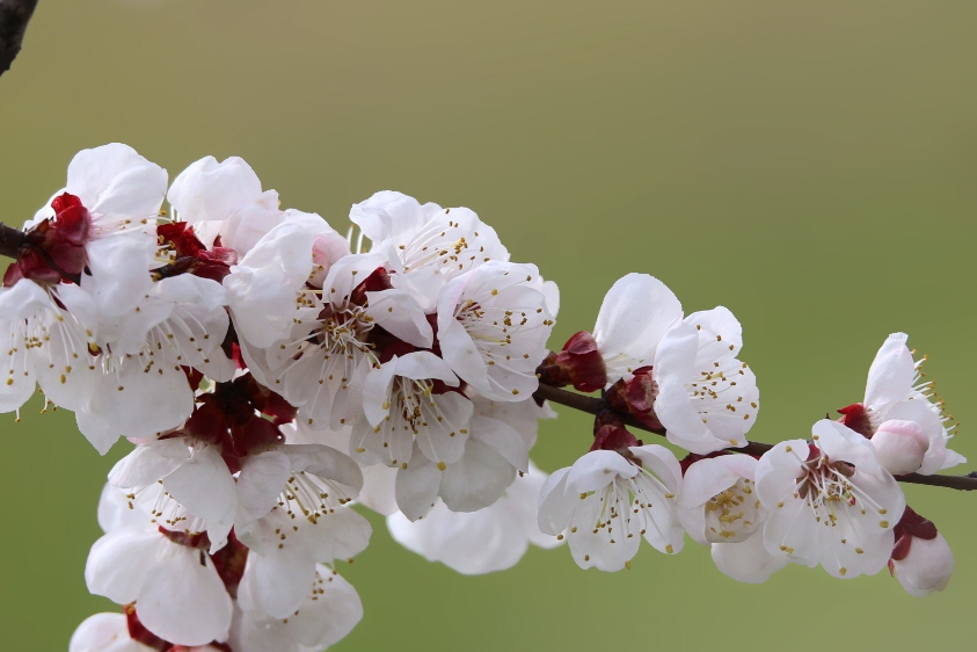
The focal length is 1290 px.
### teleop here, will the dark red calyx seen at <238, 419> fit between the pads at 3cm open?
Yes.

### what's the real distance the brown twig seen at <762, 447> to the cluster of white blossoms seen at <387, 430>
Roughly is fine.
7cm.

